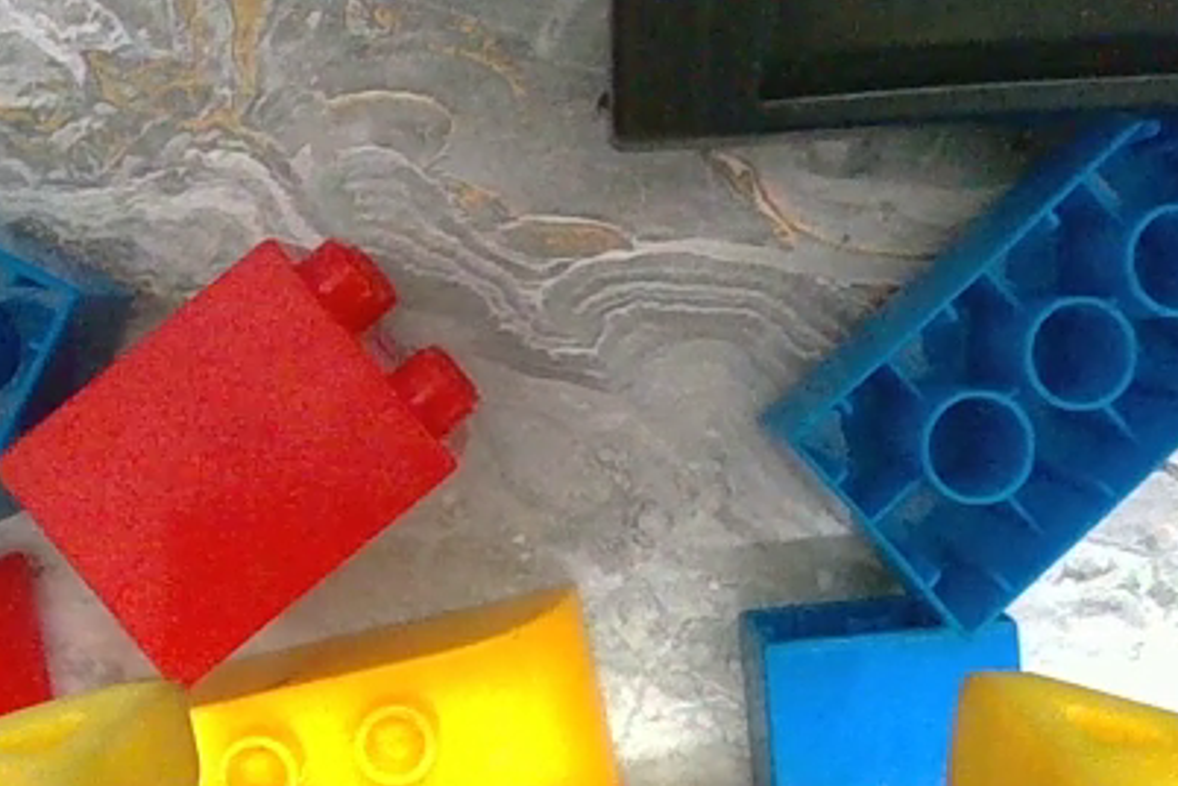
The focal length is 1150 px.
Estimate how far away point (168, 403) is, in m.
0.121
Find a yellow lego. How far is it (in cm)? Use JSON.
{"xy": [408, 778], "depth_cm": 13.0}
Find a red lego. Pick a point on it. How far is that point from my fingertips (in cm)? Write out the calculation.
Where the fingertips would meet: at (566, 742), depth ≈ 9.3 cm
Red lego: at (247, 447), depth ≈ 12.1 cm
Ahead = object depth - fingertip depth = 12.1 - 9.3 = 2.8 cm
Right of the fingertips ≈ -3.3 cm
Down from the fingertips ≈ -2.1 cm
Distance = sqrt(ahead^2 + right^2 + down^2) = sqrt(2.8^2 + (-3.3)^2 + (-2.1)^2) = 4.8 cm
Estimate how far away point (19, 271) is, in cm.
12.7
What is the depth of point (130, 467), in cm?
12.0
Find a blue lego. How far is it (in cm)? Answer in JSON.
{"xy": [1158, 262], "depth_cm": 13.7}
